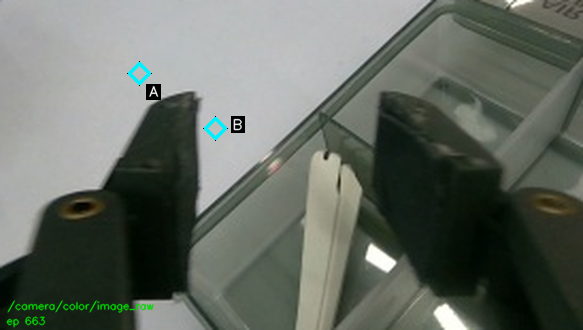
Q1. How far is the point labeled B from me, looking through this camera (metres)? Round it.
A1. ~0.20 m.

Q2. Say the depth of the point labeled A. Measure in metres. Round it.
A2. ~0.23 m.

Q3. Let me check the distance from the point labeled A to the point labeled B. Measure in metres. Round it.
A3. ~0.06 m.

